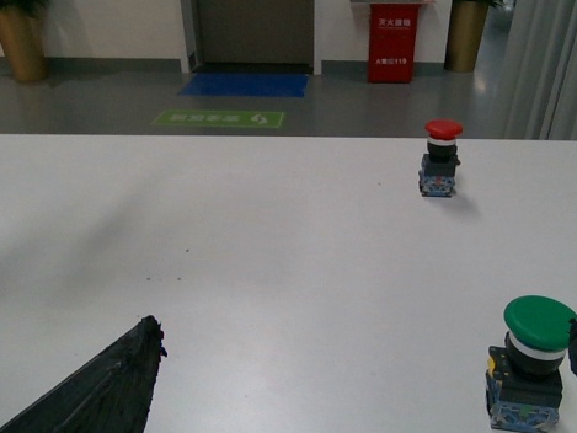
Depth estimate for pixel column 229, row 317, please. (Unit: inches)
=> Pixel column 229, row 317 sits about 14.2 in away.
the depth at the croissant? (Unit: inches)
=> I'd need a view that shows the croissant, and this one doesn't.
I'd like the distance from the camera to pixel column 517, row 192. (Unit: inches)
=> Somewhere near 20.2 in.
